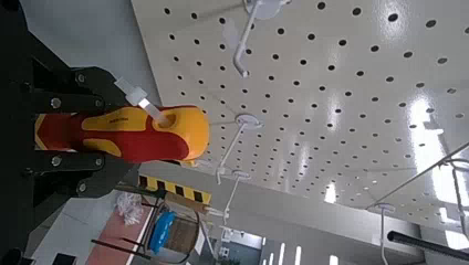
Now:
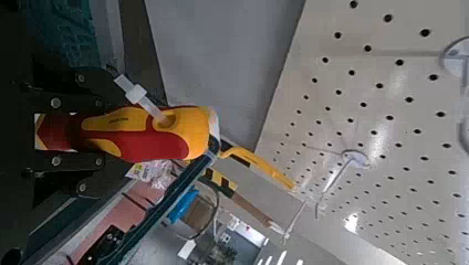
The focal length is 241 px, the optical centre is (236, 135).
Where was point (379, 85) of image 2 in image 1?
[222, 46]
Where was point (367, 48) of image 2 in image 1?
[193, 15]
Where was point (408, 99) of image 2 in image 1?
[248, 52]
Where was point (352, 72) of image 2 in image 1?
[197, 41]
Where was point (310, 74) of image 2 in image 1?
[171, 55]
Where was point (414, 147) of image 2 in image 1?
[278, 93]
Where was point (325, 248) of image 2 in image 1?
[309, 226]
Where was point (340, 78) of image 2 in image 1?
[192, 50]
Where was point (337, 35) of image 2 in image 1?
[167, 11]
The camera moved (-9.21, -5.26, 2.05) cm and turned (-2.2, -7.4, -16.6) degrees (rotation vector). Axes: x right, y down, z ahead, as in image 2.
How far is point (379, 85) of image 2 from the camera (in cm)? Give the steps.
Match in image 1: (222, 46)
Lens distortion: small
Corrected for the turn = (222, 46) rotated by (2.2, 7.4, 16.6) degrees = (281, 39)
Parallax in x = 281 − 379 = -98 px
Pixels from centre = 281 − 236 = 45 px
Depth = (focal length × move right − pixels from centre × move ahead) ÷ parallax = (241 × (-9.21) − 45 × 2.05) ÷ (-98) = (-2219.61 − 92.25) ÷ (-98) = -2311.86 ÷ (-98) = 23.6 cm
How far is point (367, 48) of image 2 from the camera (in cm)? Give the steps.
Match in image 1: (193, 15)
Lens distortion: small
Corrected for the turn = (193, 15) rotated by (2.2, 7.4, 16.6) degrees = (261, 1)
Parallax in x = 261 − 367 = -106 px
Pixels from centre = 261 − 236 = 25 px
Depth = (focal length × move right − pixels from centre × move ahead) ÷ parallax = (241 × (-9.21) − 25 × 2.05) ÷ (-106) = (-2219.61 − 51.25) ÷ (-106) = -2270.86 ÷ (-106) = 21.4 cm
